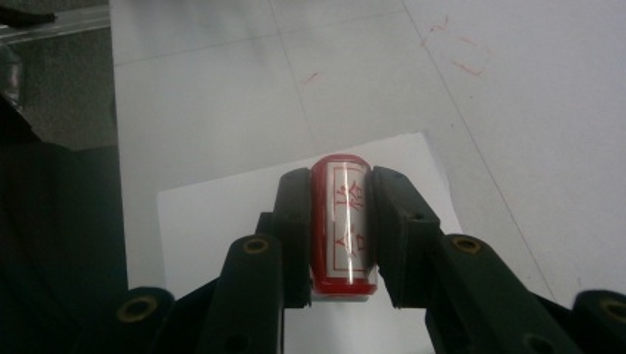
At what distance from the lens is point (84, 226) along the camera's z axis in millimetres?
258

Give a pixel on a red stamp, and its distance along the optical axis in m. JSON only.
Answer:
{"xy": [341, 221], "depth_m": 0.090}

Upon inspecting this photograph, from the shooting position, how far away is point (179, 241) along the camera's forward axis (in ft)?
0.53

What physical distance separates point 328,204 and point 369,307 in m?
0.08

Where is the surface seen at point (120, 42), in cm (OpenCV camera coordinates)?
(-12.5, -8.7, 20.6)

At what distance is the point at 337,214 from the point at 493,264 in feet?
0.13

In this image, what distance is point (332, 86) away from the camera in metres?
0.20

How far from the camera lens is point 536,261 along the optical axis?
0.16 m

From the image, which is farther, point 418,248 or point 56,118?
point 56,118

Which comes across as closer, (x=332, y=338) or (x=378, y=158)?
(x=332, y=338)

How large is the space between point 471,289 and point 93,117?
3.516 ft

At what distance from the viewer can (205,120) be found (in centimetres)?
18.8

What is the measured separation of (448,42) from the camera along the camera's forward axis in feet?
0.71

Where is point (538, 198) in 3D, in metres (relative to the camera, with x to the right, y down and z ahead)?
(0.125, 0.012, 0.177)

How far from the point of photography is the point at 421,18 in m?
0.22

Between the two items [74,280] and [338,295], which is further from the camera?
[74,280]

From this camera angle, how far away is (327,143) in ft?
0.61

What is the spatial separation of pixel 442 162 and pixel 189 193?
14.1cm
